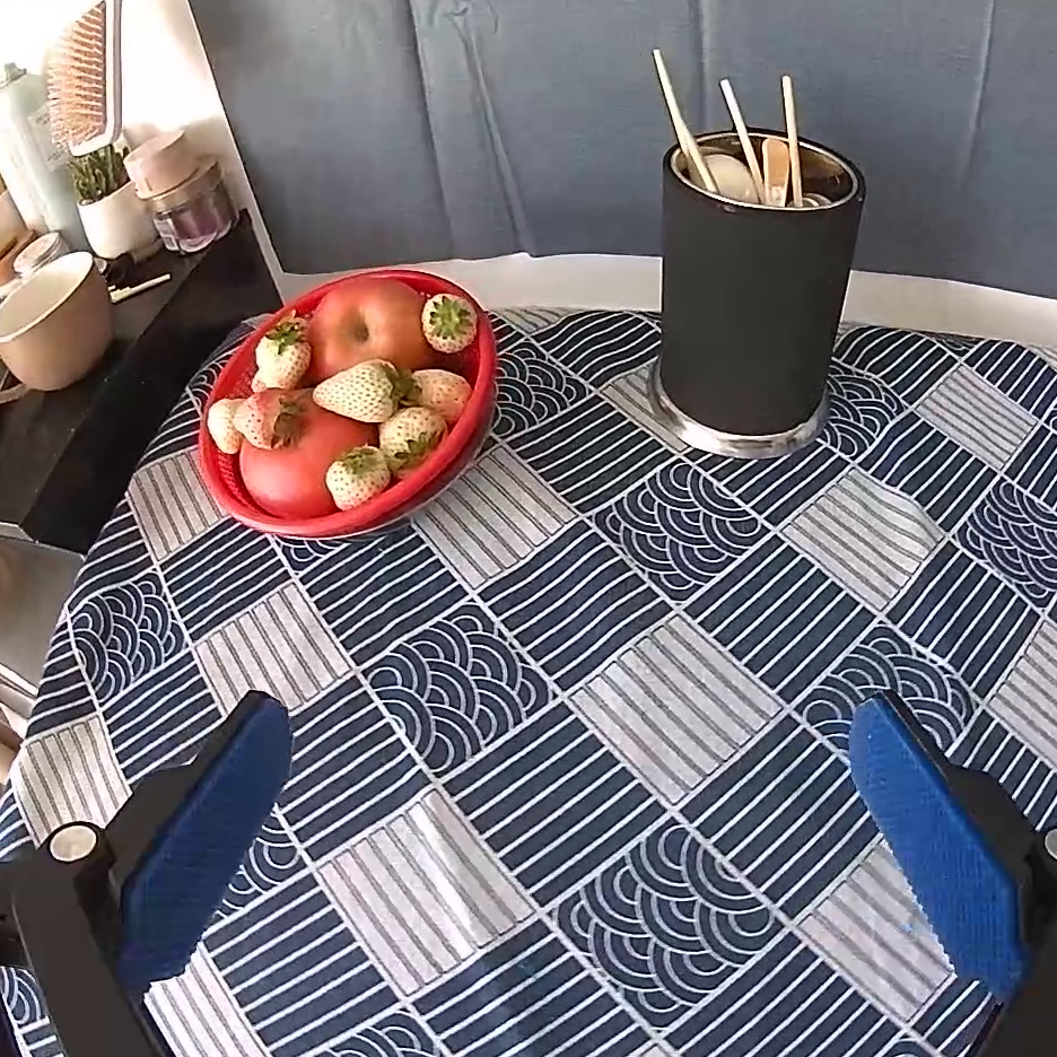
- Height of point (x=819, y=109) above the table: 0.147 m
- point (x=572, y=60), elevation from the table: 0.176 m
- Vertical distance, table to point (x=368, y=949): 0.000 m
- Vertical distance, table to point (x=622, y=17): 0.208 m
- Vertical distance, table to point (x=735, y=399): 0.038 m
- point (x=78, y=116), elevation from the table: 0.234 m
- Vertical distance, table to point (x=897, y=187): 0.091 m
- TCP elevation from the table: 0.186 m
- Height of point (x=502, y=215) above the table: 0.045 m
